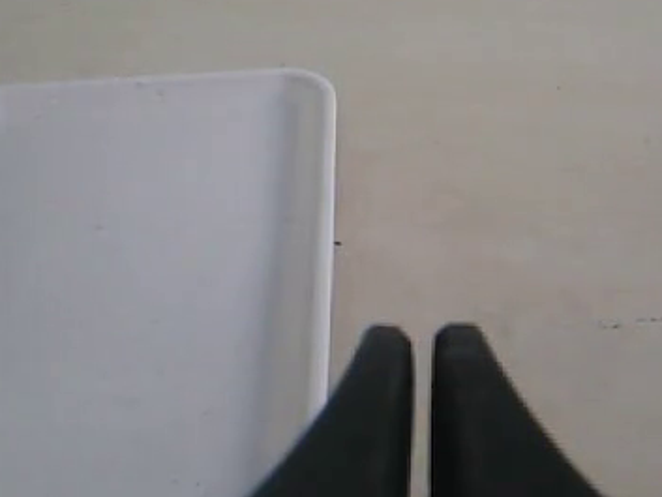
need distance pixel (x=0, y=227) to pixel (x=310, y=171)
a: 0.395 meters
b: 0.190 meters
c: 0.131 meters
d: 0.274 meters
c: 0.131 meters

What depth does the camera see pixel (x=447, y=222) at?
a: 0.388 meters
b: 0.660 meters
a: 0.388 meters

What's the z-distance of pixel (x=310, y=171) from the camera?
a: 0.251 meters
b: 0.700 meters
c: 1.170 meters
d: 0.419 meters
d: 0.419 meters

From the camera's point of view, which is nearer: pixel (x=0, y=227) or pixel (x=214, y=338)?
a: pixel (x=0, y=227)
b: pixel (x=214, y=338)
b: pixel (x=214, y=338)

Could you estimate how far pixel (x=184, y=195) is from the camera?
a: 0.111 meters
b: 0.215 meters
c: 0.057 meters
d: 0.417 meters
d: 0.417 meters

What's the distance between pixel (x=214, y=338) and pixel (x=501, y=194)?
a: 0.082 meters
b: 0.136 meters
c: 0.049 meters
b: 0.136 meters

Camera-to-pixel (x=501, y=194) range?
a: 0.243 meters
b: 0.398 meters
b: 0.398 meters

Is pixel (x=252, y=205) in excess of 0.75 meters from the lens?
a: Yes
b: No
b: No

